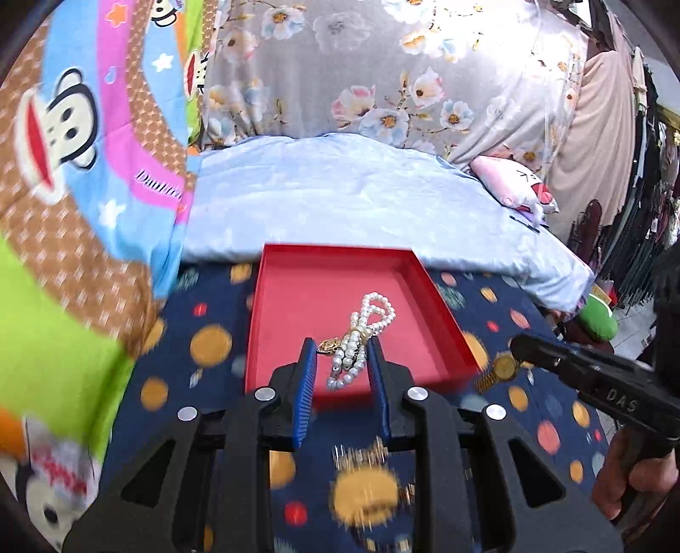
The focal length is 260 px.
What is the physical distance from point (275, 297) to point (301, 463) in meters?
0.23

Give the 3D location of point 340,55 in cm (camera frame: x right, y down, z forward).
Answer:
(-0.1, -85.8, 74.5)

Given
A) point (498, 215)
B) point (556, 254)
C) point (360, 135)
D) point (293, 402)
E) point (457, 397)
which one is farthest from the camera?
point (360, 135)

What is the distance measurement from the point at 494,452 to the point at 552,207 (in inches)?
51.67

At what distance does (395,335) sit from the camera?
0.34m

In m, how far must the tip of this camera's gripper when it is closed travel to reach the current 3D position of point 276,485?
0.16

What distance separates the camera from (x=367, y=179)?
0.75m

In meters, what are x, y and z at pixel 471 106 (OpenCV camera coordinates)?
(0.596, -0.773, 0.891)

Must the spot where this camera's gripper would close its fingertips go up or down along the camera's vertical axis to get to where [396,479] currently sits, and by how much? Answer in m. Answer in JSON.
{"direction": "down", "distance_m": 0.156}

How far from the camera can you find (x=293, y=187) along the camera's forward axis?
1.951ft

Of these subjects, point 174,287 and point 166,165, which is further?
point 166,165

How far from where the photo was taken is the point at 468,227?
60.6cm

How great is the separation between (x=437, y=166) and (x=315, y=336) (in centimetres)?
106.6

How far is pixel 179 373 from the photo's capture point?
24.0 centimetres

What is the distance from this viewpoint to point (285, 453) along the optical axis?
7.79 inches

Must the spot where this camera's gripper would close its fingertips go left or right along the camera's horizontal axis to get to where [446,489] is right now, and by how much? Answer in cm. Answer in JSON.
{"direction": "right", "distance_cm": 2.3}

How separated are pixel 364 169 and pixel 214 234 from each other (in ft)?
1.94

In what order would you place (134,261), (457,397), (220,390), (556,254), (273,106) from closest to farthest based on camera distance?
1. (220,390)
2. (457,397)
3. (134,261)
4. (556,254)
5. (273,106)

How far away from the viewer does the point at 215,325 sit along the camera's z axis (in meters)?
0.30

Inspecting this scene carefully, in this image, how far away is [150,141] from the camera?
1.330 feet

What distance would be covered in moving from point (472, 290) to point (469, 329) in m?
0.11

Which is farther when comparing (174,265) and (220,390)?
(174,265)

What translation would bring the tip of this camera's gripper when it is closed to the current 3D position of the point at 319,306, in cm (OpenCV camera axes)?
(-2.8, 0.7, 22.8)

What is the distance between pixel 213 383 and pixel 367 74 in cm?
111.5

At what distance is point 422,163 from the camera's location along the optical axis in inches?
40.68

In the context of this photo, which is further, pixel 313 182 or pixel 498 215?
pixel 498 215

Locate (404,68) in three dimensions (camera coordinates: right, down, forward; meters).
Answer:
(0.262, -0.844, 0.788)
